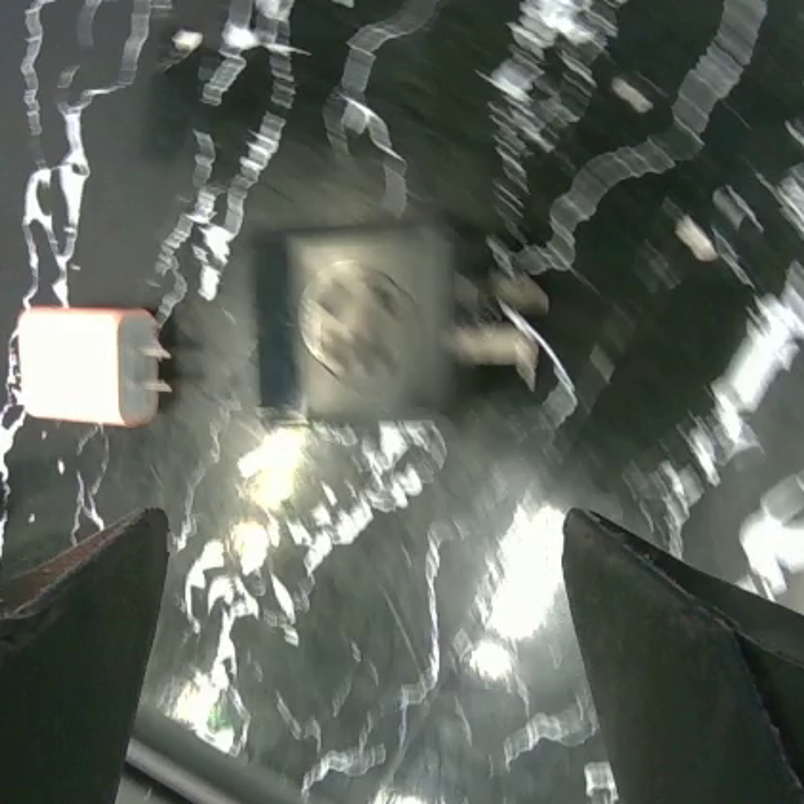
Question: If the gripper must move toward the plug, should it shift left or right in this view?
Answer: Left.

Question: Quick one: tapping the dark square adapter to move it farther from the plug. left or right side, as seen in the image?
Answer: Left.

